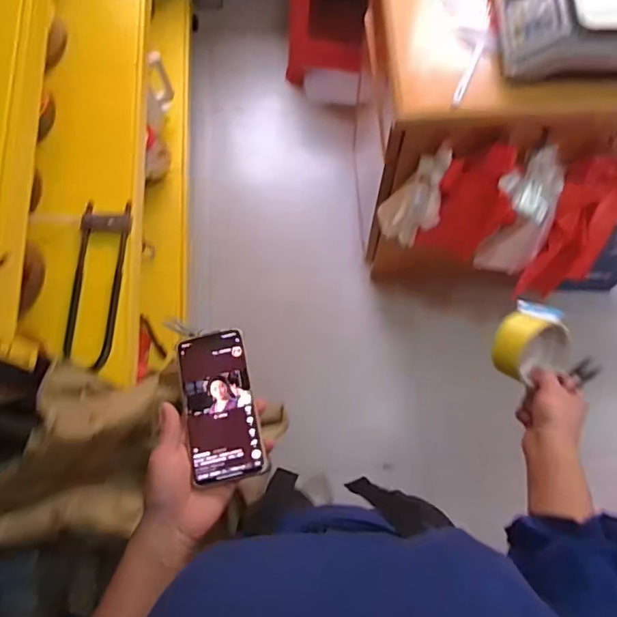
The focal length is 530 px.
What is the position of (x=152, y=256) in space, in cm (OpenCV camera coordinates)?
(-44.7, -14.8, 151.6)

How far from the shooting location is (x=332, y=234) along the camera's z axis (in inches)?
77.59

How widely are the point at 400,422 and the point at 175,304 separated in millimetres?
746

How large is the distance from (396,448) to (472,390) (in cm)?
27.4

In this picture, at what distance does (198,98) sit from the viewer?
192.4 cm

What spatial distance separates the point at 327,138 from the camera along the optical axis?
200.0cm

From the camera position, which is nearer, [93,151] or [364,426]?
[93,151]

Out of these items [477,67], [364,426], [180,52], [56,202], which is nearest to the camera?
[477,67]

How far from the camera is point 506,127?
3.131ft

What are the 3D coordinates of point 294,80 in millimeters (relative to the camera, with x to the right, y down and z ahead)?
(-51, -834, 1933)

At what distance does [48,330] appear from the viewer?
3.368 ft

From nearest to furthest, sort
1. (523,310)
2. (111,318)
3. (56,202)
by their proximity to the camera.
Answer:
(523,310)
(111,318)
(56,202)

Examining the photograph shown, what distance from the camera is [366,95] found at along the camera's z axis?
4.790 feet

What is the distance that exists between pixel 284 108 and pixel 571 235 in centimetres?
123.6

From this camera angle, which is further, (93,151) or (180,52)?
(180,52)

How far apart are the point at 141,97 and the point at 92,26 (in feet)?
0.660

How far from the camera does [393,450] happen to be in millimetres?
1528

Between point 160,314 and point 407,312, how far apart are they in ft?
2.402

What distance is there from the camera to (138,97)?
3.945 feet

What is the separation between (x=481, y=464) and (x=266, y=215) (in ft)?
3.751

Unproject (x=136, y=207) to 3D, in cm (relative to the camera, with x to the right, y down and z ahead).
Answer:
(-35.9, -21.1, 110.2)

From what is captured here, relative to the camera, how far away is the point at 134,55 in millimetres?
1212

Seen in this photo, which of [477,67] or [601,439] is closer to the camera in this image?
[477,67]
